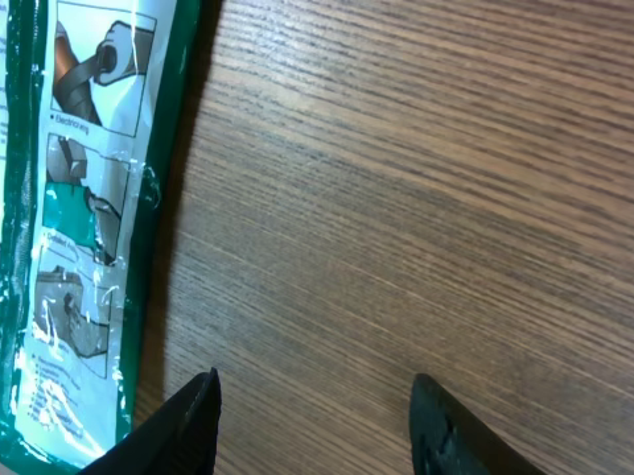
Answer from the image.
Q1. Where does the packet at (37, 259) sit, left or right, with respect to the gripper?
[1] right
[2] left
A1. 2

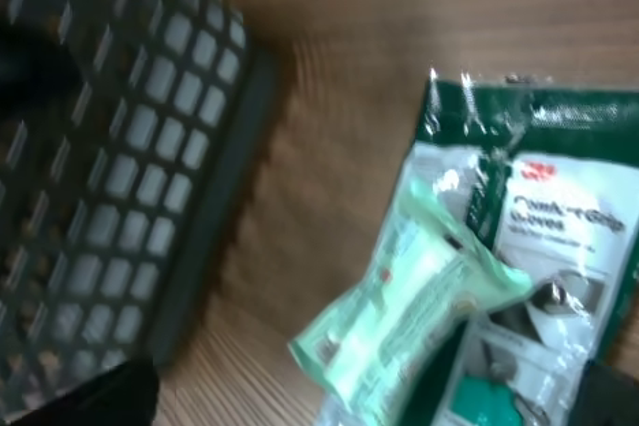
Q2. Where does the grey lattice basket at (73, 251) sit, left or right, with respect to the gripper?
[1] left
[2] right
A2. 1

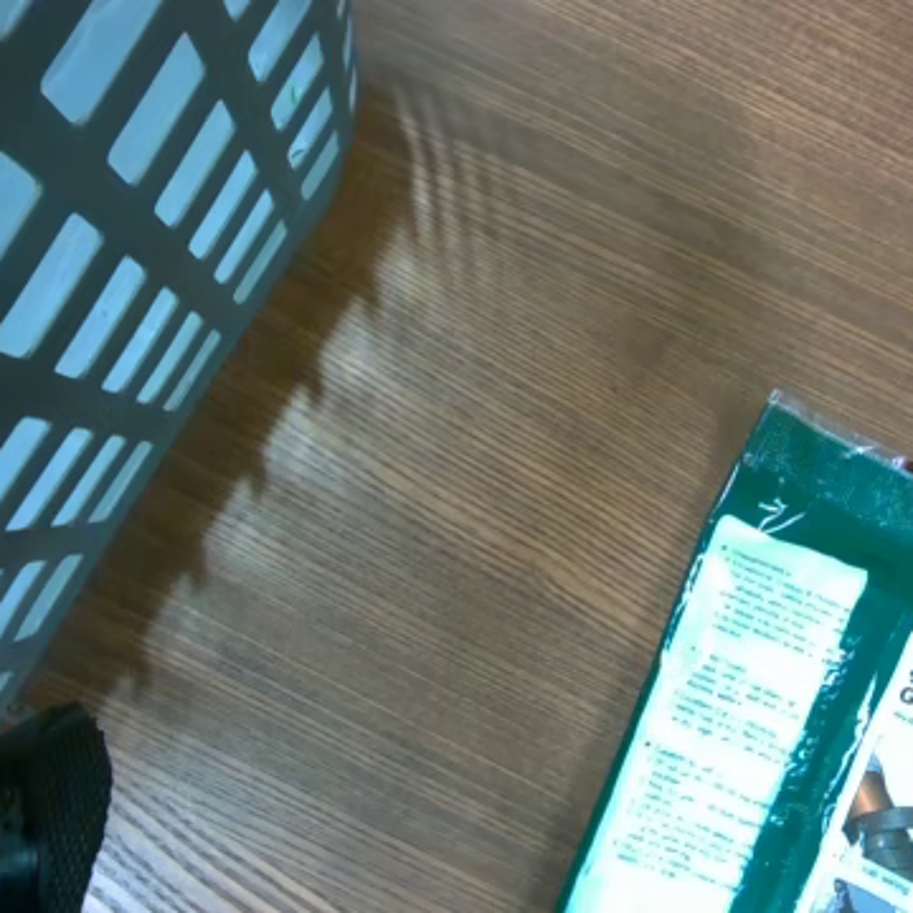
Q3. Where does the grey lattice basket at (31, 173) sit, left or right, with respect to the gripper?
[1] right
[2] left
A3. 2

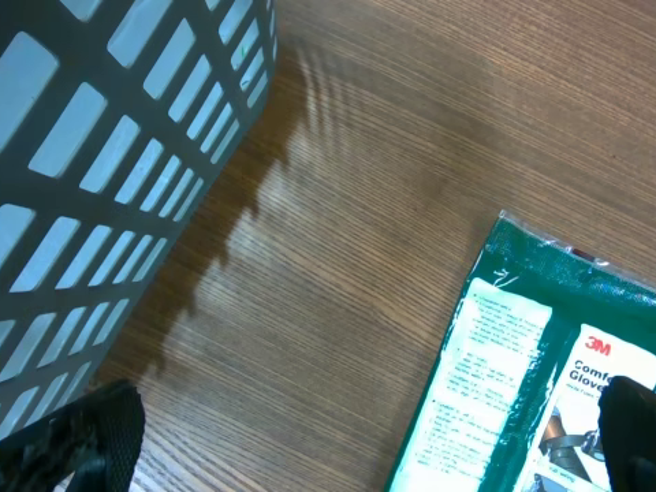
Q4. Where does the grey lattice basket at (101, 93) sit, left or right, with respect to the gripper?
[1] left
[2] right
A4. 1

